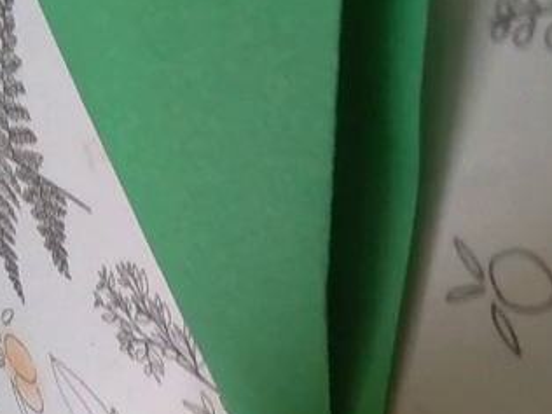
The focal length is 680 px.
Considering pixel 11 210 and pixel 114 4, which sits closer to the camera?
pixel 114 4

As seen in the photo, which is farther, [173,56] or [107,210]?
[107,210]

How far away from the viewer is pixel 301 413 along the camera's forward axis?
0.256ft

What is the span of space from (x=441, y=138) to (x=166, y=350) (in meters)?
0.06

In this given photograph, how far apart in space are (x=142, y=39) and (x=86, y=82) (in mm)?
13

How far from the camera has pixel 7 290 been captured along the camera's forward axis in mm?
125

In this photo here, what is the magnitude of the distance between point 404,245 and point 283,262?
1.4cm

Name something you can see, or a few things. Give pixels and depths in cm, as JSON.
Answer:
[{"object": "green paper plane", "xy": [215, 114], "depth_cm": 7.0}]

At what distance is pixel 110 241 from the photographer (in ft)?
0.32

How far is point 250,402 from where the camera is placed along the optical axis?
0.08 metres

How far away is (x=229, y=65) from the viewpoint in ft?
0.22

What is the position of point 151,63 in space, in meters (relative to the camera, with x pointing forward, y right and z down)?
(0.073, -0.013, -0.015)

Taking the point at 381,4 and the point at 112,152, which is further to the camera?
the point at 112,152

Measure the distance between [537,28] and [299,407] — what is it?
4.8 cm

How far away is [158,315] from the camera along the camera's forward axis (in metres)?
0.10

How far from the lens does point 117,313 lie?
0.10 meters

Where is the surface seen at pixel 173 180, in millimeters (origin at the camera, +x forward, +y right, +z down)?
(77, -11, -3)

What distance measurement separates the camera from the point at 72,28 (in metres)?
0.08
